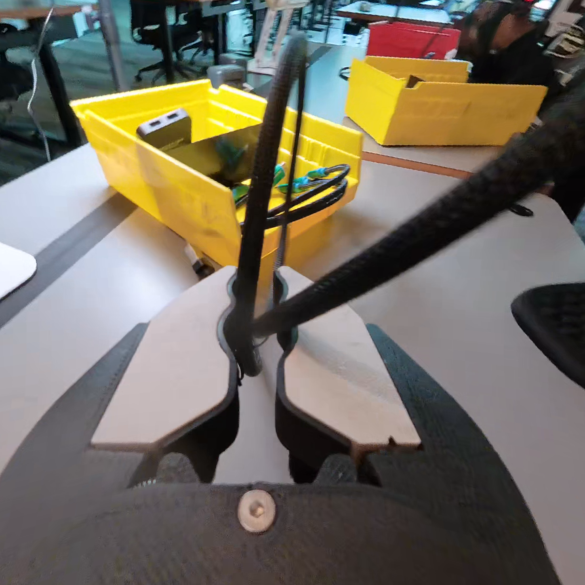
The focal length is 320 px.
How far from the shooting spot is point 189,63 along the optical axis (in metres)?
3.879

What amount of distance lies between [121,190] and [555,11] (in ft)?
4.028

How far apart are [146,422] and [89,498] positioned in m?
0.016

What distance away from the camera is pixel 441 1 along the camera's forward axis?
3138 millimetres

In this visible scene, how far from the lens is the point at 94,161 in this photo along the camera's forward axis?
470 mm

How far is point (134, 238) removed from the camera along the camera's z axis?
1.161 feet

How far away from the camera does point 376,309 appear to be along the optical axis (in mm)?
328

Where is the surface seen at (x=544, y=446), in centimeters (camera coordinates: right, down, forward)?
(17.9, 11.2, 25.4)

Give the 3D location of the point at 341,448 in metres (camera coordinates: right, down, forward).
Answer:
(0.009, 0.031, 0.065)

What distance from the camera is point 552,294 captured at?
0.350m

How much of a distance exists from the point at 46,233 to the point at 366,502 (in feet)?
1.398

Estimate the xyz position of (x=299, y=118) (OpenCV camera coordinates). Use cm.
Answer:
(0.3, -14.5, 26.8)

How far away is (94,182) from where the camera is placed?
42.9 centimetres

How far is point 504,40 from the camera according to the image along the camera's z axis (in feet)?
2.541

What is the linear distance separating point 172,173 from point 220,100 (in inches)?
10.26

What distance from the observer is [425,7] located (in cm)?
296.1
